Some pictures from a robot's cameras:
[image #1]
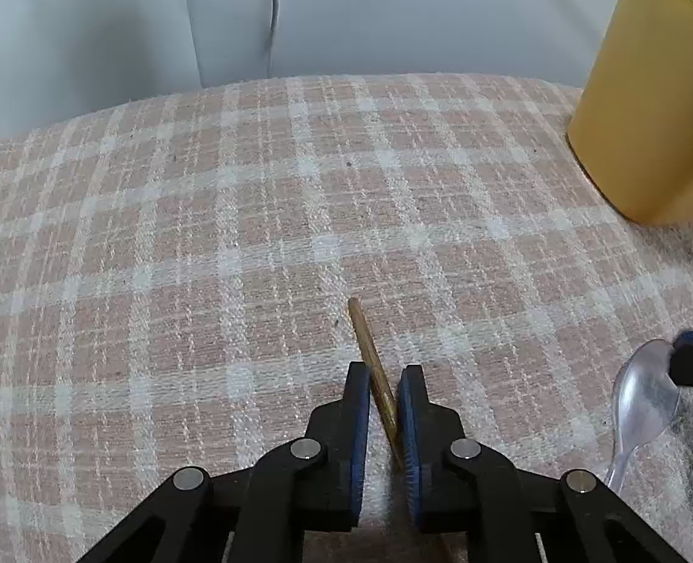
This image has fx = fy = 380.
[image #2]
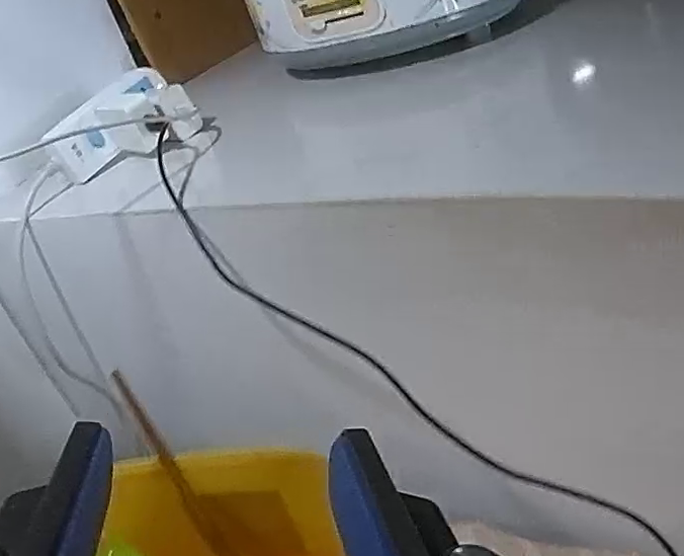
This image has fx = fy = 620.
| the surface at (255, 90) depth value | 57.7cm. |
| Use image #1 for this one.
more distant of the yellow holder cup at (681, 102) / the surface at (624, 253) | The surface at (624, 253). |
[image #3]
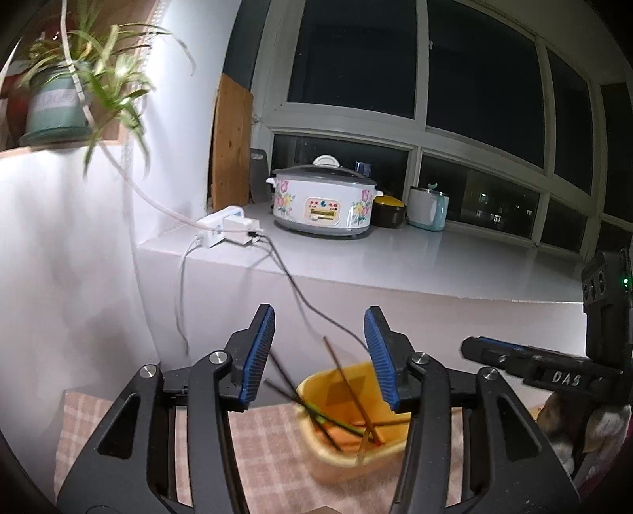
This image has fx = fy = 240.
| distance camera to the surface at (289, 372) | 44.3cm. |
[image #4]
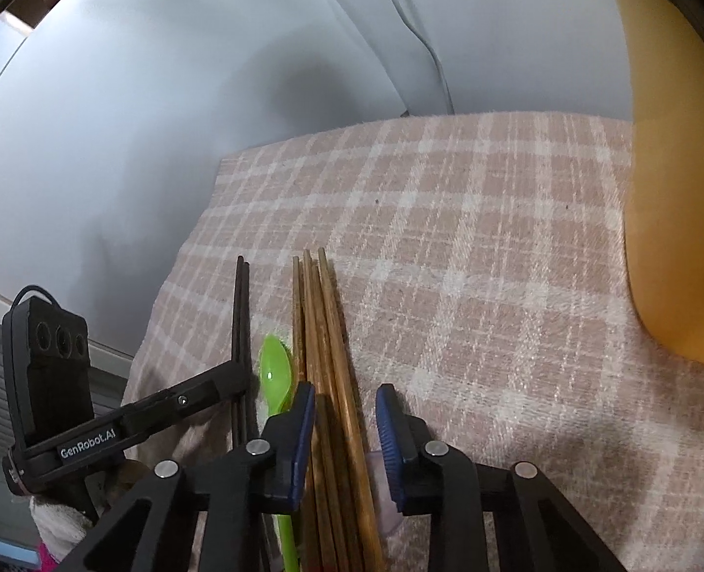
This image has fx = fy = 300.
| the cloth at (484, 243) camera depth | 13.6cm. |
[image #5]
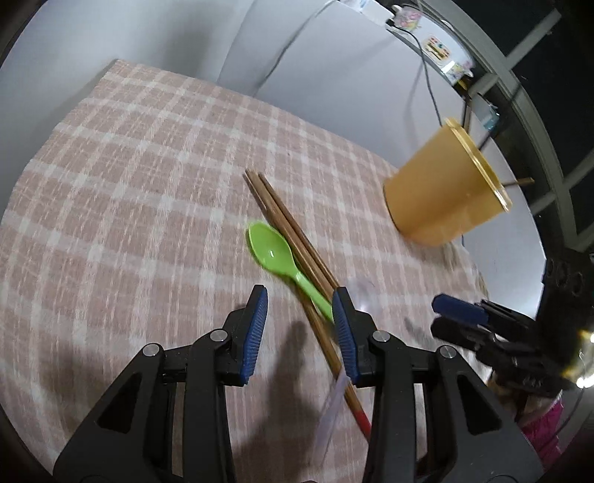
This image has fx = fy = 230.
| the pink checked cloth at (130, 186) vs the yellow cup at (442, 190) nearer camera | The pink checked cloth. |
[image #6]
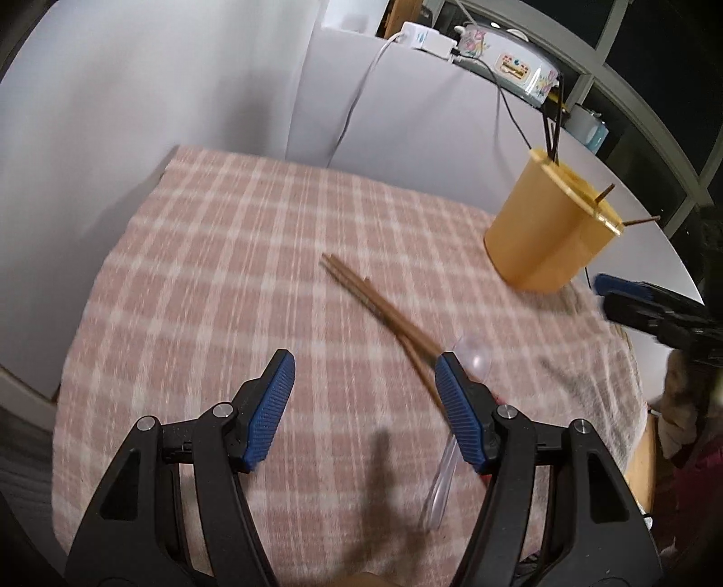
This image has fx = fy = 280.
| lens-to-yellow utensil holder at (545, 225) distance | 23.1cm. |
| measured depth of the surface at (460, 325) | 23.2cm. |
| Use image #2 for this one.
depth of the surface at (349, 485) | 10.5cm. |
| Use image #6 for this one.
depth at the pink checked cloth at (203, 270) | 18.7cm. |
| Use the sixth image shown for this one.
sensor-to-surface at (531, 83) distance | 41.6cm. |
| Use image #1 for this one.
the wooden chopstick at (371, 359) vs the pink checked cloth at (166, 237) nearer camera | The wooden chopstick. |
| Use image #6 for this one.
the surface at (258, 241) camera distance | 22.1cm. |
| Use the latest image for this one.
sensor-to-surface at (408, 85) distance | 37.1cm. |
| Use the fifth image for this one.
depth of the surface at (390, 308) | 20.0cm. |
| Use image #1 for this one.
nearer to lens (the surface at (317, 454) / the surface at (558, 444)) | The surface at (317, 454). |
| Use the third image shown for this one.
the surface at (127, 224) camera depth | 36.4cm. |
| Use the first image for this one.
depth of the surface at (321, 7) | 31.0cm. |
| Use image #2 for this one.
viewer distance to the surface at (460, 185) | 28.3cm. |
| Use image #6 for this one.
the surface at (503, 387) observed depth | 20.3cm. |
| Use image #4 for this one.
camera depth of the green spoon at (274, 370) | 15.5cm. |
